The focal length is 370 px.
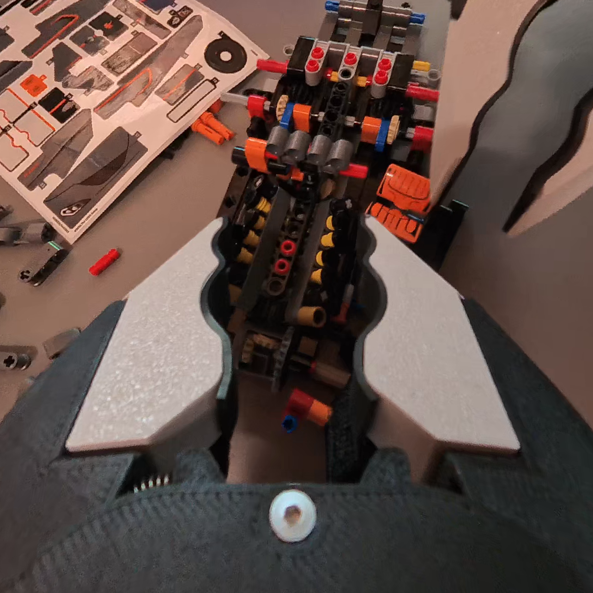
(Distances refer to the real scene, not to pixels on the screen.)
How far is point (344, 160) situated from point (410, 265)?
0.052 metres

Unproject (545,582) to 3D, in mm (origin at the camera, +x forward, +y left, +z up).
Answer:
(47, -29, -33)

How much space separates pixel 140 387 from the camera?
73 mm

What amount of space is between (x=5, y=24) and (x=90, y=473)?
0.290m

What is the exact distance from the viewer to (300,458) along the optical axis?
0.528 ft

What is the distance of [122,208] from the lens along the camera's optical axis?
0.623ft

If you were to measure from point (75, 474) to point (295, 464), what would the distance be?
11.3 cm

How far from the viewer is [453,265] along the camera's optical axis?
0.573 feet

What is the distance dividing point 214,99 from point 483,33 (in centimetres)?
13.7

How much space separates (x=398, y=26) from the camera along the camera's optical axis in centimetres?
18.9

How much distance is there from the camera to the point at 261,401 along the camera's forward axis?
166 mm

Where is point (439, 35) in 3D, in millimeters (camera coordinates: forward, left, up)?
(204, -84, 154)

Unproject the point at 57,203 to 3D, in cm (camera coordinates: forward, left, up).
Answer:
(18.7, 12.3, 4.8)

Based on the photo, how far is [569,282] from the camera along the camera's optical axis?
17.1cm

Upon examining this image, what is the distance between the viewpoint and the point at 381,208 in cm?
15.8

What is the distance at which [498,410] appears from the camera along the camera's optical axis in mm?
69

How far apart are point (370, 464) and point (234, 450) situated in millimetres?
114
